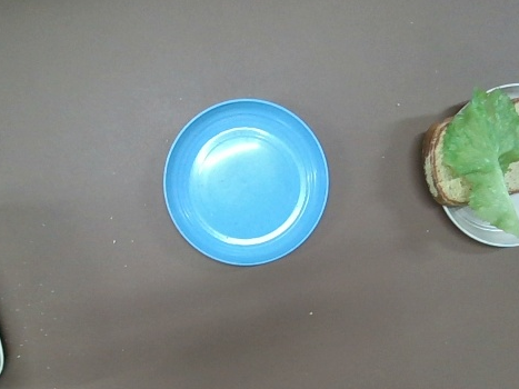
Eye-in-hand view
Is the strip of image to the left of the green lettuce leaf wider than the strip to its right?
Yes
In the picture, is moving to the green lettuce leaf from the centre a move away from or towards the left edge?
Away from
